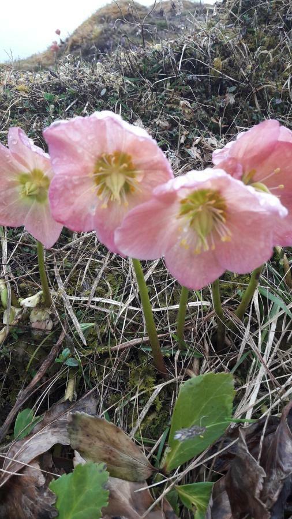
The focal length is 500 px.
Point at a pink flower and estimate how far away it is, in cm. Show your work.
Pixel: (202, 227)
Opposite edges: (115, 234), (284, 215)
Size in pixels = √((284 - 115)² + (234 - 215)²) = 170 px
Actual size ≈ 7.2 cm
Depth = focal length · actual size / size in pixels = 500 · 7.2 / 170 = 21.2 cm
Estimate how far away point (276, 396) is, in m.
0.245
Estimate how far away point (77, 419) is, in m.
0.212
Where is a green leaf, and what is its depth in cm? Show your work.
Pixel: (200, 416)
Opposite edges: (170, 470), (222, 373)
Size in pixels = √((222 - 170)² + (470 - 373)²) = 110 px
Actual size ≈ 4.8 cm
Depth = focal length · actual size / size in pixels = 500 · 4.8 / 110 = 21.8 cm
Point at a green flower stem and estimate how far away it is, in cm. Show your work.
Pixel: (149, 319)
Opposite edges: (135, 260), (164, 376)
Size in pixels = √((164 - 135)² + (376 - 260)²) = 120 px
Actual size ≈ 5.9 cm
Depth = focal length · actual size / size in pixels = 500 · 5.9 / 120 = 24.6 cm
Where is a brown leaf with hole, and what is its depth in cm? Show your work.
Pixel: (108, 447)
Opposite edges: (68, 418), (149, 476)
Size in pixels = √((149 - 68)² + (476 - 418)²) = 100 px
Actual size ≈ 4.3 cm
Depth = focal length · actual size / size in pixels = 500 · 4.3 / 100 = 21.5 cm
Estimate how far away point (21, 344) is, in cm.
29.2
